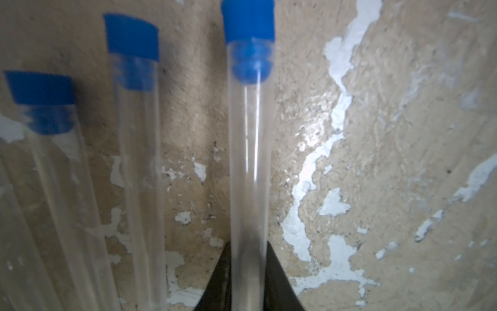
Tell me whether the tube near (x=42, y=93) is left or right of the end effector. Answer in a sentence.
To bring the tool in line with the tube near (x=42, y=93), nudge it left.
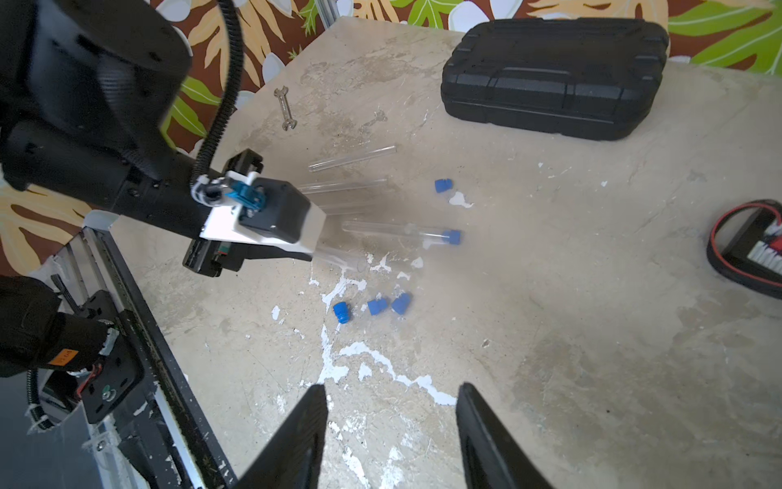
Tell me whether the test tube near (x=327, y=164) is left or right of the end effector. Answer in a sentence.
To bring the tool in line with the test tube near (x=327, y=164), nudge it left.
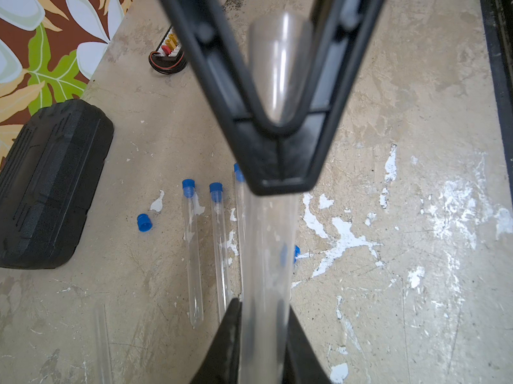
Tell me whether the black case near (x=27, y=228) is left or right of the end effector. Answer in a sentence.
To bring the tool in line with the black case near (x=27, y=228), nudge it left.
